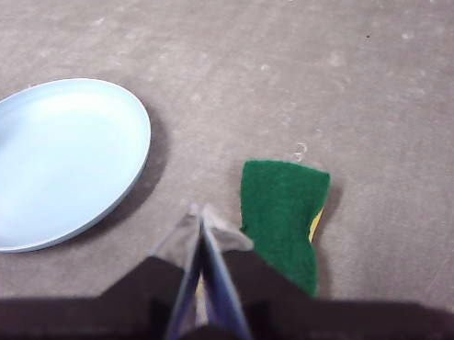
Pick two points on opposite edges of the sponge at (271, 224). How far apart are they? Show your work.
Actual size ≈ 5.2 cm
Endpoints: (243, 221), (315, 230)
Size in the image = √((315 - 243)² + (230 - 221)²) = 73 px
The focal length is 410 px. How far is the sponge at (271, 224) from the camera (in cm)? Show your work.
Depth = focal length · actual size / size in the image = 410 · 5.2 / 73 = 29.2 cm
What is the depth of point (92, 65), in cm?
50.5
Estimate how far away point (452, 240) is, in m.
0.297
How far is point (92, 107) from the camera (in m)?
0.437
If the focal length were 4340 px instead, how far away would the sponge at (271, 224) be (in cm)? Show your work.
Depth = focal length · actual size / size in the image = 4340 · 5.2 / 73 = 309.2 cm
